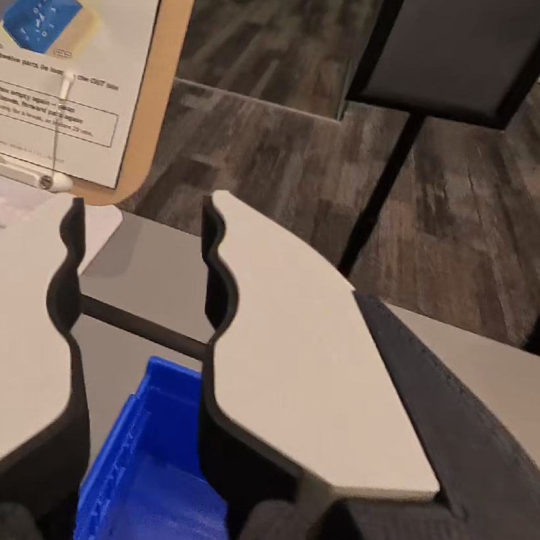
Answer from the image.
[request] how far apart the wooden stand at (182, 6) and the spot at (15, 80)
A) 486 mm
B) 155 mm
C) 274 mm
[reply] B)
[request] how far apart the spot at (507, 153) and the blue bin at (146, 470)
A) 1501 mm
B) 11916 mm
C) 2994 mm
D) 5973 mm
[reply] C)
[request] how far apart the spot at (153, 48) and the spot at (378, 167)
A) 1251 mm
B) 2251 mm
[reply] B)
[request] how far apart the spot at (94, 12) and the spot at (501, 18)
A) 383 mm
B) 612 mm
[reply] B)
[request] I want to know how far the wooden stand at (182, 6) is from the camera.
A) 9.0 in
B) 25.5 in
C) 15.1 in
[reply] C)
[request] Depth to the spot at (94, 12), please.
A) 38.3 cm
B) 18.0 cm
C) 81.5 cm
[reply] A)
